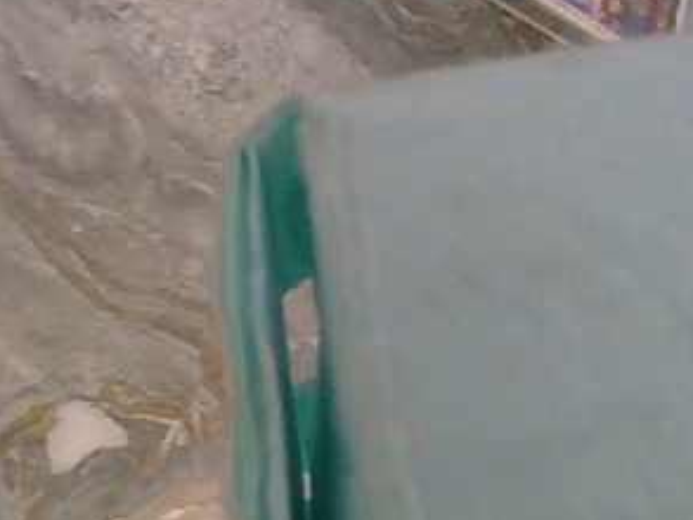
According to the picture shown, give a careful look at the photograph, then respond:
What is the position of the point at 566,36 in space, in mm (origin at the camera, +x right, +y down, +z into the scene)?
(75, -76, 324)

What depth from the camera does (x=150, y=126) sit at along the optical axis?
0.24 meters

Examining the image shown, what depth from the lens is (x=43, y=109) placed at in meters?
0.23

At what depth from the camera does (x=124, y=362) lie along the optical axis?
24.4 cm

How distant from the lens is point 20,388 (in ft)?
0.75

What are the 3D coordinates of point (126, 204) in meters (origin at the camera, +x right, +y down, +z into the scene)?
(-0.058, -0.014, 0.242)

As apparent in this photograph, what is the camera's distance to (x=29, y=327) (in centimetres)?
22.9

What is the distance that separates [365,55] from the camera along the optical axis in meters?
0.28

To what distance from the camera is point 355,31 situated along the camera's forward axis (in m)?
0.28

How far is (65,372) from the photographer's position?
9.24 inches

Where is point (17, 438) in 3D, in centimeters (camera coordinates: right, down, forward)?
(-8.3, 4.5, 22.8)

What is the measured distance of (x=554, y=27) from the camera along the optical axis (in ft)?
1.05
